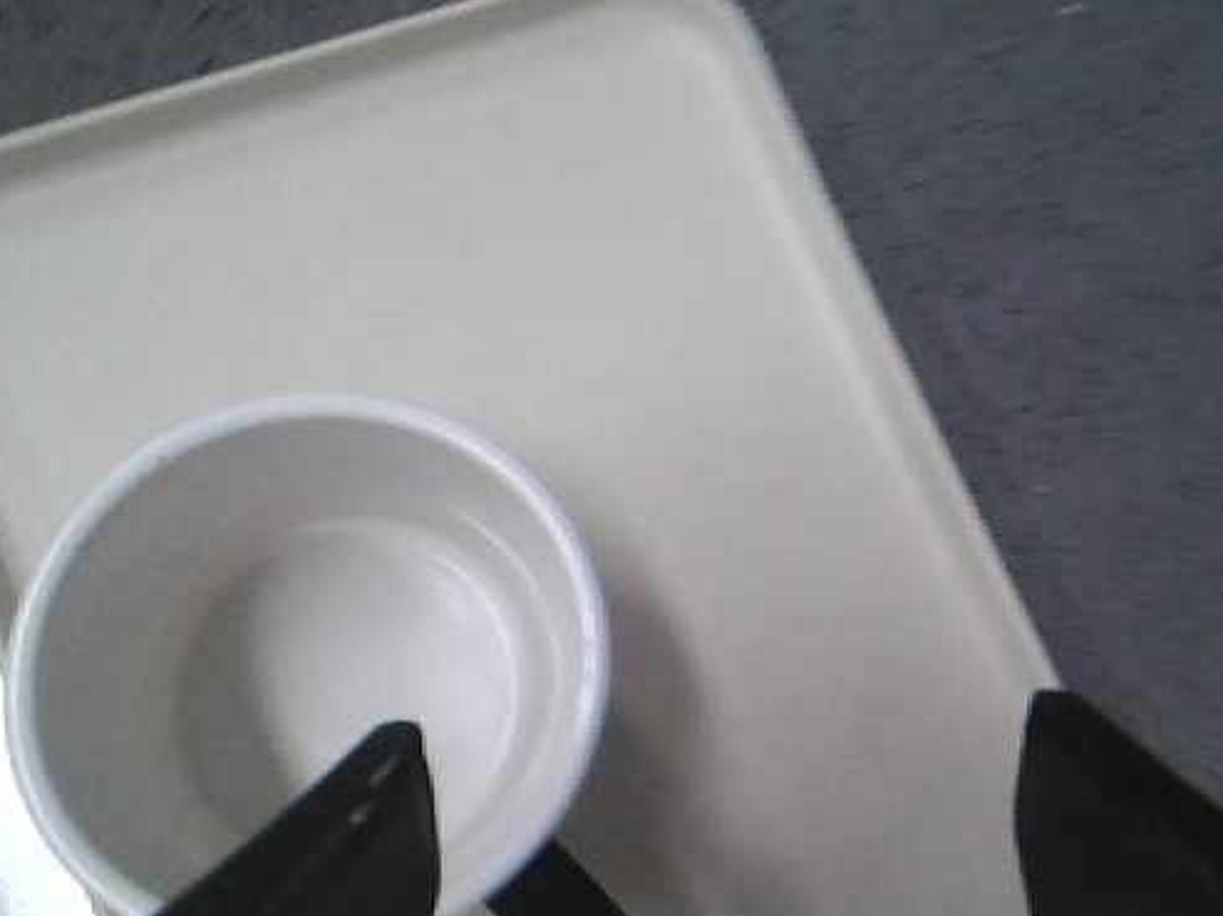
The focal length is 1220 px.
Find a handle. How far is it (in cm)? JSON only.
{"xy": [551, 904], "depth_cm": 24.4}
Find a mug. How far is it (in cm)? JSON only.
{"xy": [313, 569], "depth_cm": 29.0}
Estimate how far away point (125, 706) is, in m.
0.236
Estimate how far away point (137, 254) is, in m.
0.299
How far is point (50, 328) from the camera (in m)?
0.290
